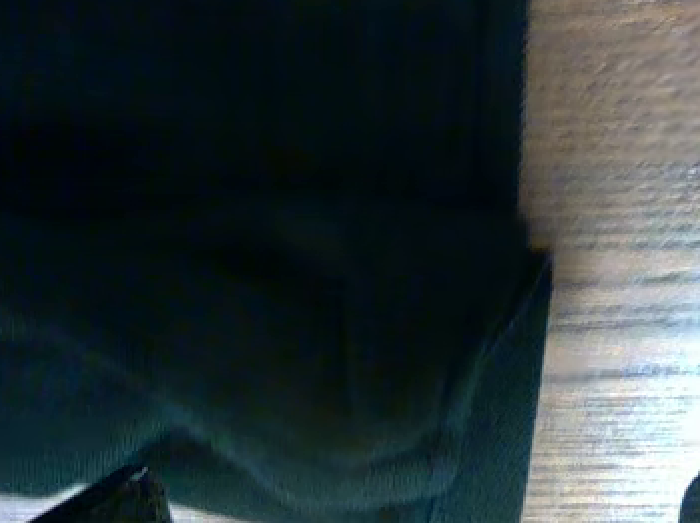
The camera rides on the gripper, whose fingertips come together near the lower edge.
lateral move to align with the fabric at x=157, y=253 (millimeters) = left: 51
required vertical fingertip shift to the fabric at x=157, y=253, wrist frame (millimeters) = up: 21
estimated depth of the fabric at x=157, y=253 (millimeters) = 126
